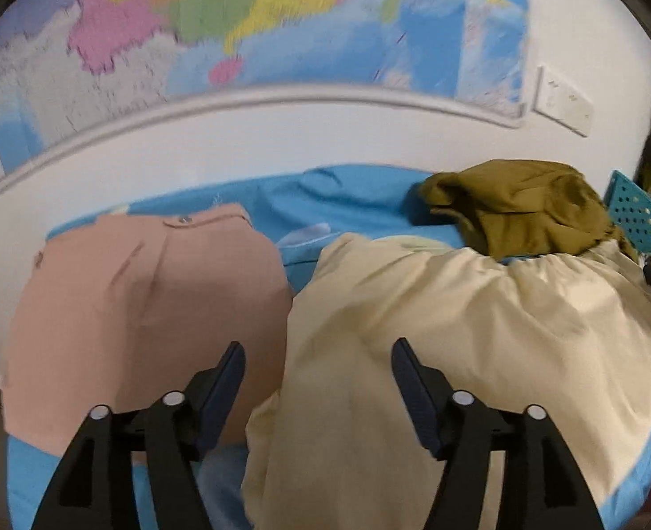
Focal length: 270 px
Tell me whether the white wall at (236, 147) is closer to the camera than the bright blue cloth at (351, 196). Yes or no? Answer: Yes
I'm trying to tell which is farther from the camera, the spot at (202, 155) or the spot at (153, 74). Answer: The spot at (202, 155)
Report the depth value at the spot at (427, 118). (Unit: mm) Roughly is fine. Answer: Roughly 287mm
